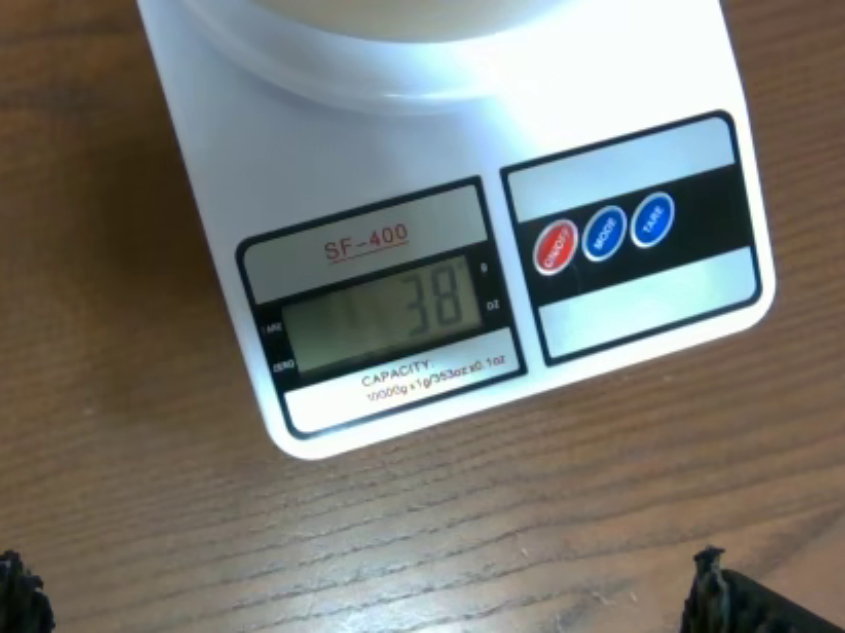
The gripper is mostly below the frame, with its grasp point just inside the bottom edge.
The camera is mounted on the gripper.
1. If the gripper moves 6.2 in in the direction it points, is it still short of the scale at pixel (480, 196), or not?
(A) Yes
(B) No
B
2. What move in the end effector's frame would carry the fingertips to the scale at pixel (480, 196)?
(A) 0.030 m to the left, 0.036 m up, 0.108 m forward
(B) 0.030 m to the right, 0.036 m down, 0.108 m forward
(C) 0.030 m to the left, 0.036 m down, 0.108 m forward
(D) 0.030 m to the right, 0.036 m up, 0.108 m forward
D
